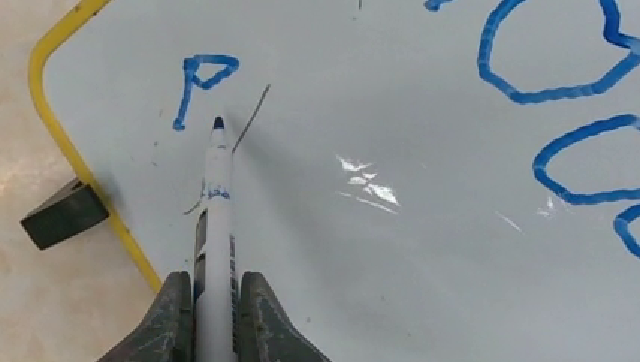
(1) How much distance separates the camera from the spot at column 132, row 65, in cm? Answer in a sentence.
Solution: From the viewpoint of this photo, the spot at column 132, row 65 is 19.0 cm away.
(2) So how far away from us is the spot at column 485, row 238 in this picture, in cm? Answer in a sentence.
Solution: Looking through the camera, the spot at column 485, row 238 is about 17.2 cm away.
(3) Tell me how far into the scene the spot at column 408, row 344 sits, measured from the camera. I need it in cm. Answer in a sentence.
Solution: The camera is separated from the spot at column 408, row 344 by 19.4 cm.
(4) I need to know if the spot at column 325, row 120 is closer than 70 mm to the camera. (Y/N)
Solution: N
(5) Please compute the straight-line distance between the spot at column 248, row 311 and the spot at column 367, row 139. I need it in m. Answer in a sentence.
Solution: The straight-line distance between the spot at column 248, row 311 and the spot at column 367, row 139 is 0.077 m.
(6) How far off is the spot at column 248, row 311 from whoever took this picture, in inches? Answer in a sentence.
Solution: In this image, the depth of the spot at column 248, row 311 is roughly 4.2 in.
